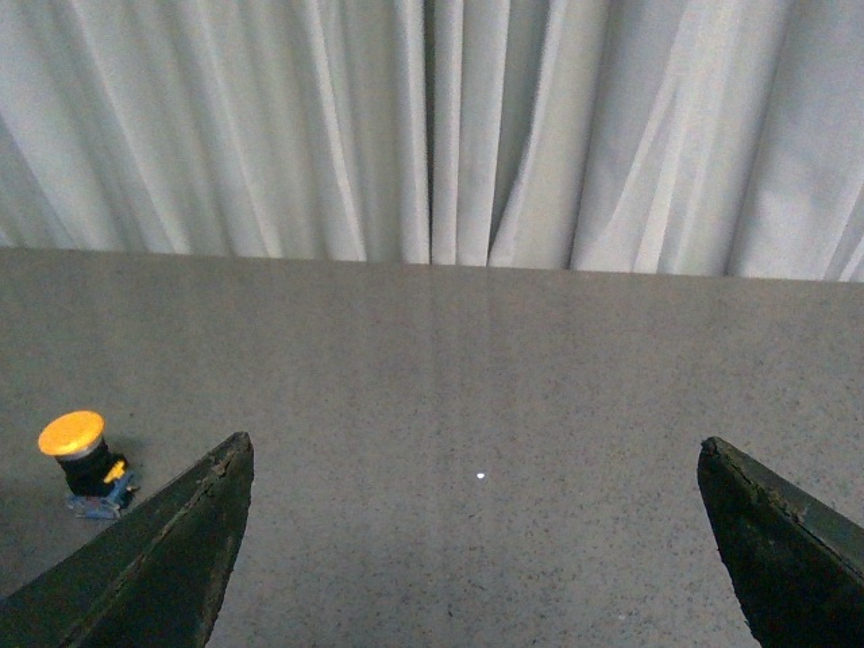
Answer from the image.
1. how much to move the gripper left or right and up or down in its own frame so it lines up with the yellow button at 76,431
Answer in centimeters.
Go 23.9 cm left and 15.9 cm down.
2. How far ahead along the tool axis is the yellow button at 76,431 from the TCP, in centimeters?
Looks like 18.9 cm.
